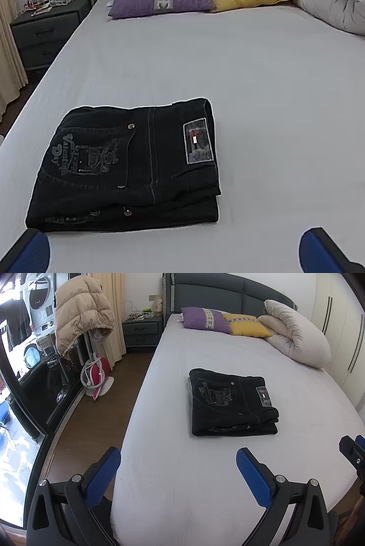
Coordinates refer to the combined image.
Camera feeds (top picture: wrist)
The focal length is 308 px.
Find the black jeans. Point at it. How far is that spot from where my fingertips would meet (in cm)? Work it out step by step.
Where the fingertips would meet: pixel (174, 225), depth ≈ 12.9 cm
Black jeans: pixel (130, 167), depth ≈ 41.9 cm
Ahead = object depth - fingertip depth = 41.9 - 12.9 = 29.0 cm
Right of the fingertips ≈ -5.8 cm
Down from the fingertips ≈ 0.0 cm
Total distance = sqrt(ahead^2 + right^2 + down^2) = sqrt(29.0^2 + (-5.8)^2 + 0.0^2) = 29.6 cm
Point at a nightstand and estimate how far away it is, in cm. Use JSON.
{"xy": [46, 36], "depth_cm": 166.8}
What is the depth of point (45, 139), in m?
0.52
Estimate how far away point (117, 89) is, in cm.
63.0
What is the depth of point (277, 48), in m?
0.78
